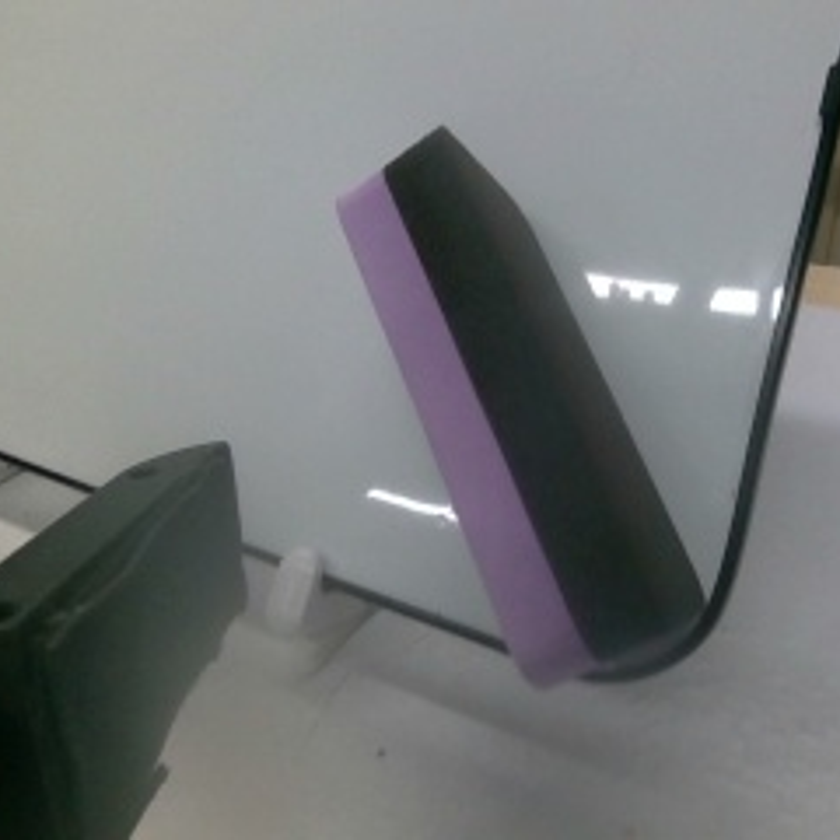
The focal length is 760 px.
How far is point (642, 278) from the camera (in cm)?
18.0
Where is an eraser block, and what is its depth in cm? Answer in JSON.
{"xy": [561, 516], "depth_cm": 13.3}
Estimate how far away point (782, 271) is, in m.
0.17
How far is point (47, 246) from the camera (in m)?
0.26
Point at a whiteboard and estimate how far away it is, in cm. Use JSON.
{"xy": [78, 281], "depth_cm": 25.2}
